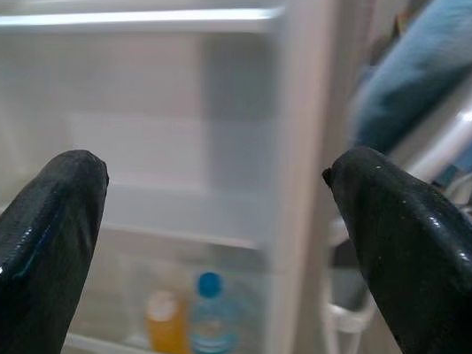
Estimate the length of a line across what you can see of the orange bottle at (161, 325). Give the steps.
True size ≈ 5.2 cm
Opposite edges: (146, 327), (186, 323)
Apparent size = √((186 - 146)² + (327 - 323)²) = 40 px
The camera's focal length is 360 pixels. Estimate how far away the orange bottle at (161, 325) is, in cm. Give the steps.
Depth = focal length × true size / apparent size = 360 × 5.2 / 40 = 46.8 cm
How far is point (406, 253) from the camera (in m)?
0.069
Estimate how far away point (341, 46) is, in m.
0.226
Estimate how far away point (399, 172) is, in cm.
8.0
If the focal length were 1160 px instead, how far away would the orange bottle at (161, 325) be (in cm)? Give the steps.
Depth = focal length × true size / apparent size = 1160 × 5.2 / 40 = 150.8 cm
